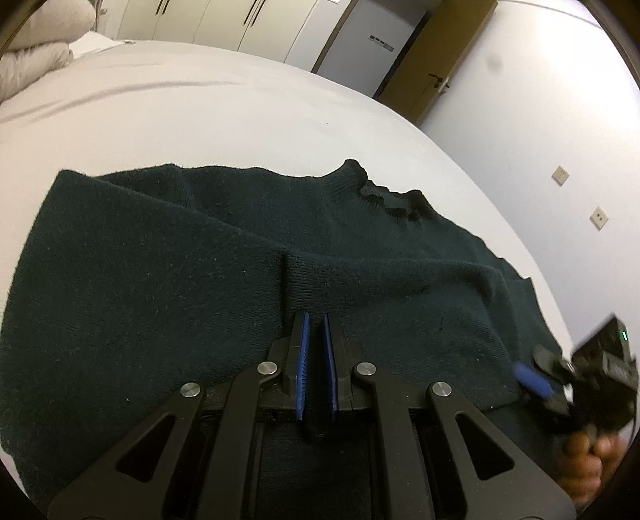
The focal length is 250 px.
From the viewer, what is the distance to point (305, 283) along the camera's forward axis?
115 millimetres

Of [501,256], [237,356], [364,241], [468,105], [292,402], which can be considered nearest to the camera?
[292,402]

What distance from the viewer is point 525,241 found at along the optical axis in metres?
1.040

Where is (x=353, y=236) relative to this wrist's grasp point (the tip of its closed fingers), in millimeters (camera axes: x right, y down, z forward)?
(25, -49, 30)

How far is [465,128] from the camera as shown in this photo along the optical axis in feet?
4.779

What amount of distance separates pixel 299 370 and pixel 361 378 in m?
0.021

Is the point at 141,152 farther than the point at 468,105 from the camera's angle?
No

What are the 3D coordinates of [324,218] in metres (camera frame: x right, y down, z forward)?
(0.005, -0.025, 0.158)

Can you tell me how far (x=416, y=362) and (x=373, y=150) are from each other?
26.8 centimetres

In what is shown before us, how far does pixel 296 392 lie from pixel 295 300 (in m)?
0.049

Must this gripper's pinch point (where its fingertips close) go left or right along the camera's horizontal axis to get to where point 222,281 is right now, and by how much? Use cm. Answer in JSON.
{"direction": "left", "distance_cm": 4.0}

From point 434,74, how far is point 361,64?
117.8cm

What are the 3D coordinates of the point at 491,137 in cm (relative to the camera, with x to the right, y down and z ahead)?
(122.4, -83.7, 125.2)

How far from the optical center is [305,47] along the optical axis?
1.758m

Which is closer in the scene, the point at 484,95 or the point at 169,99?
the point at 169,99

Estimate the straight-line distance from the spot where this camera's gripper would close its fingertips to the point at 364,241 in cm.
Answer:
6.4

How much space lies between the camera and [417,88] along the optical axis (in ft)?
5.974

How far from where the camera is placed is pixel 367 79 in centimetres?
255.8

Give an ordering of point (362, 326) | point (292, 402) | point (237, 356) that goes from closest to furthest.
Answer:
point (292, 402) → point (237, 356) → point (362, 326)

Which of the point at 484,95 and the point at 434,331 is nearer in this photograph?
the point at 434,331

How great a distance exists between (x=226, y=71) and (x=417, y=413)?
0.535 m

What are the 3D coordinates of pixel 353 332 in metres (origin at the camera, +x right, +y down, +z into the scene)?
(0.018, 0.036, 0.116)

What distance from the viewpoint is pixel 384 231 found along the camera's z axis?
0.583 ft

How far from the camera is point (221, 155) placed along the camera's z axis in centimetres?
15.3

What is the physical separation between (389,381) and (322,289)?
0.057m

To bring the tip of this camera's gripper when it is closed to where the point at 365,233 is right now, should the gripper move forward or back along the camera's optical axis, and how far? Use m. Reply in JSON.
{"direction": "forward", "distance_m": 0.037}

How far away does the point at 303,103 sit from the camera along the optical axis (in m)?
0.339
